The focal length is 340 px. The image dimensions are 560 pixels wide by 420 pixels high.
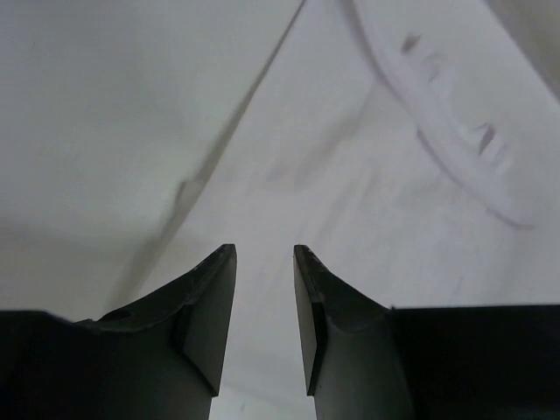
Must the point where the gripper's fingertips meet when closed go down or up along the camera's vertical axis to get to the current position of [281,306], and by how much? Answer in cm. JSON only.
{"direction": "down", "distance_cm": 4.6}

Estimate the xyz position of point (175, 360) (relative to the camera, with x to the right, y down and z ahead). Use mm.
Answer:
(-19, 29, 67)

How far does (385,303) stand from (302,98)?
17.8 centimetres

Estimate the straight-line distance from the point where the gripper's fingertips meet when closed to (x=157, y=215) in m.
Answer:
0.075

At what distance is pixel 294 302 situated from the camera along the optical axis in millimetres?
238

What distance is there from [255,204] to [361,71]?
13.8cm

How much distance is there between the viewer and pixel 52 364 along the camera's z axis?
0.036 m

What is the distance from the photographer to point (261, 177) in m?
0.222

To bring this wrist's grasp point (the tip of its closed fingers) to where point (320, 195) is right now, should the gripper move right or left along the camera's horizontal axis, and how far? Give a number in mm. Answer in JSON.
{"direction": "right", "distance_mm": 39}

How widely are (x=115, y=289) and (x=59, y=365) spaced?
0.158 m

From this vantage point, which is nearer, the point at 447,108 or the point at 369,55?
the point at 369,55

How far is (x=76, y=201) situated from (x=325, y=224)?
0.159 meters

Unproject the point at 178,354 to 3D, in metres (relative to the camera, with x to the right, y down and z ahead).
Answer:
(-0.019, 0.029, 0.069)

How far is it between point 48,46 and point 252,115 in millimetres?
111

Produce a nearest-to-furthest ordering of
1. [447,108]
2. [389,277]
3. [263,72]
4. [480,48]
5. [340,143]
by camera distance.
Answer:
[263,72] < [340,143] < [389,277] < [447,108] < [480,48]

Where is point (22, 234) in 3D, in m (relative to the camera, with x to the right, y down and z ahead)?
(-0.119, 0.010, 0.160)

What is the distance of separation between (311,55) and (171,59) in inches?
3.94

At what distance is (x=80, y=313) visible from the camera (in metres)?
0.173

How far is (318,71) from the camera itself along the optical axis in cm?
24.2

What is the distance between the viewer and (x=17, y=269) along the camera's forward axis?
0.523ft

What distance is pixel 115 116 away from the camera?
17.8 centimetres

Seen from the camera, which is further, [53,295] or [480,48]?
[480,48]

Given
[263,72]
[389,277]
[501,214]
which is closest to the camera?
[263,72]

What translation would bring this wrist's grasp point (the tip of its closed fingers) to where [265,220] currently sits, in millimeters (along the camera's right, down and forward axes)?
(0, -13, 75)

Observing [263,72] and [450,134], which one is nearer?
[263,72]

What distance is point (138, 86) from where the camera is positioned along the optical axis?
18.3cm

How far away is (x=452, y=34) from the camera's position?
0.318 m
